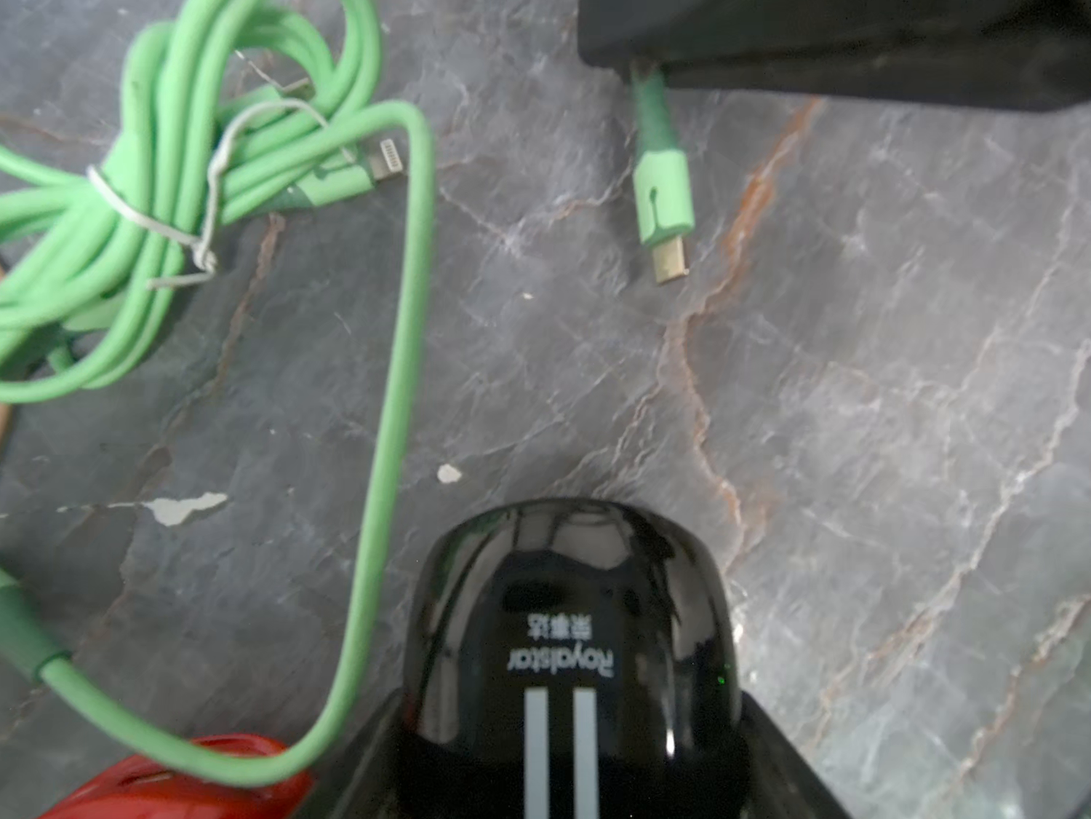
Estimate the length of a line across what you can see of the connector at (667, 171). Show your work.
True size ≈ 1.0 cm
Edge pixels: (632, 176), (688, 169)
Size in pixels = √((688 − 632)² + (176 − 169)²) = 56 px
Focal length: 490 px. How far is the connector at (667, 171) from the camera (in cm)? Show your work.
Distance from the camera = focal length × true size ÷ size in pixels = 490 × 1.0 ÷ 56 = 8.8 cm
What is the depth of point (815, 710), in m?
0.105
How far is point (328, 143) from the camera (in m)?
0.091
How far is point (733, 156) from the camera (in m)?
0.113
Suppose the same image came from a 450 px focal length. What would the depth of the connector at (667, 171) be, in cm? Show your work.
Distance from the camera = focal length × true size ÷ size in pixels = 450 × 1.0 ÷ 56 = 8.0 cm
